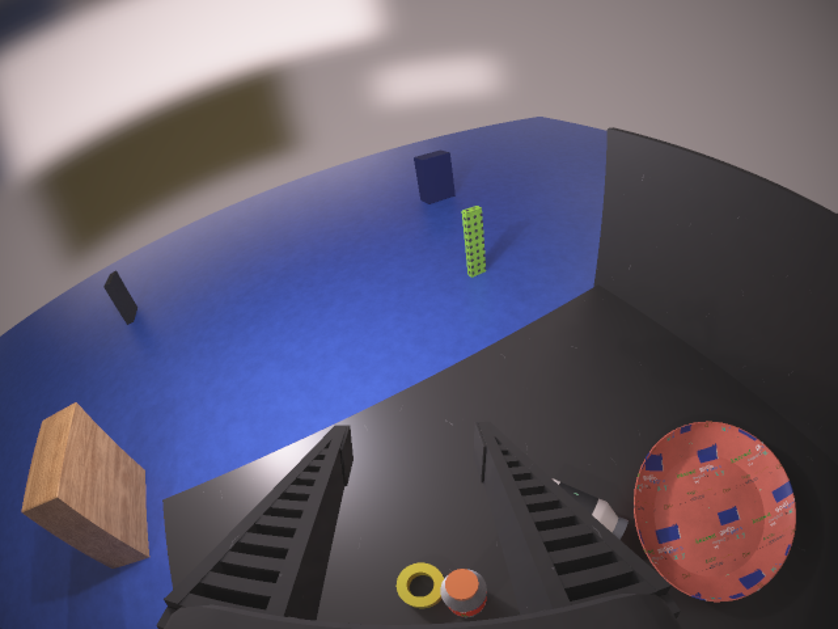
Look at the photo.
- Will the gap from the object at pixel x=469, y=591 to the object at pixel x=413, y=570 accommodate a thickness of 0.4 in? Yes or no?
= no
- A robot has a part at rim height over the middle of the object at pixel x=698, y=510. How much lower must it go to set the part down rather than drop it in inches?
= 1.2
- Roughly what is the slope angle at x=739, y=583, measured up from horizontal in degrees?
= 34
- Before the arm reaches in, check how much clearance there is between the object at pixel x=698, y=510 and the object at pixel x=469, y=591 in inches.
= 7.4
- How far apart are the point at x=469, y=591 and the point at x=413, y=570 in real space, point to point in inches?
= 5.1
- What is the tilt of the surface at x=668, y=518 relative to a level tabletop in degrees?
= 0
